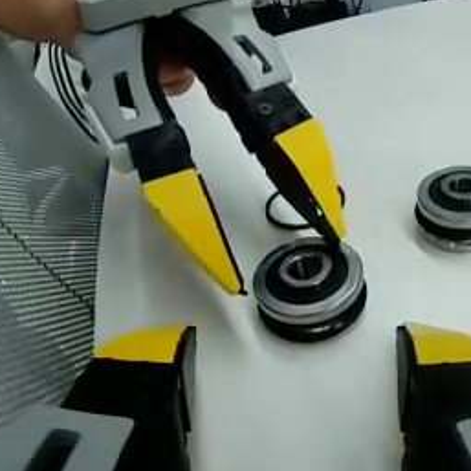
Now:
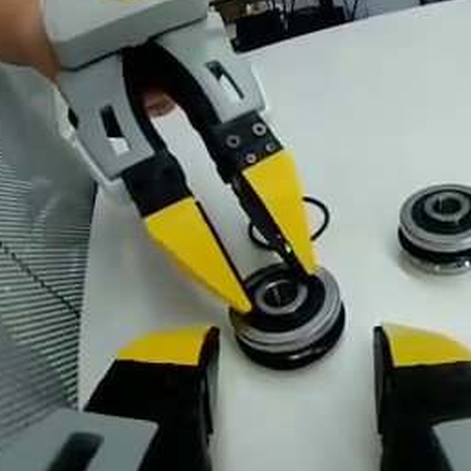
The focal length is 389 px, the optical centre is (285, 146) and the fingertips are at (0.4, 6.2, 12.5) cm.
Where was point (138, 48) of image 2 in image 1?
[161, 19]
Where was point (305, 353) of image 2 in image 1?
[327, 326]
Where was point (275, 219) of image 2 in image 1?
[308, 183]
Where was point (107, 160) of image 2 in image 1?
[115, 124]
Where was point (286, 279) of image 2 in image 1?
[311, 253]
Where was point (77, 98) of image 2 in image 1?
[95, 61]
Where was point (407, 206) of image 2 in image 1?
[424, 184]
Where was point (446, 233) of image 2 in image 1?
[461, 210]
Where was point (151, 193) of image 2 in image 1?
[153, 161]
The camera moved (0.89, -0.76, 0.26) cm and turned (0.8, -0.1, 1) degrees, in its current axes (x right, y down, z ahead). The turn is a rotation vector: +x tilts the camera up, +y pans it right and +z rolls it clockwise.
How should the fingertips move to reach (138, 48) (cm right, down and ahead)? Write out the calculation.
Match in image 1: (161, 19)
Lens distortion: too large to triangulate
Depth by eye ≈ 16.4 cm
Right of the camera ≈ -6.7 cm
Down from the camera ≈ -4.5 cm
Offset = (right, down, depth) − fingertips = (-6.7, -4.5, 16.4) − (0.4, 6.2, 12.5) = (-7.1, -10.7, 3.9) cm
Between the fingers? no
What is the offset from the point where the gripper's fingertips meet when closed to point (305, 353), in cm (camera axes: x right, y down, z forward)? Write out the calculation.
Match in image 1: (327, 326)
Lens distortion: noticeable, but triangulation still works here
Corrected for the turn = (327, 326) rotated by (-0.8, 0.1, -1) degrees = (331, 332)
Parallax in x = 331 − 305 = 26 px
Pixels from centre = 331 − 285 = 46 px
Depth = (focal length × move right − pixels from centre × move ahead) ÷ parallax = (389 × 0.89 − 46 × 0.26) ÷ 26 = (346.21 − 11.96) ÷ 26 = 334.25 ÷ 26 = 12.9 cm
Right of the camera ≈ 0.7 cm
Down from the camera ≈ 7.7 cm
Offset = (right, down, depth) − fingertips = (0.7, 7.7, 12.9) − (0.4, 6.2, 12.5) = (0.3, 1.5, 0.4) cm
Between the fingers? maybe
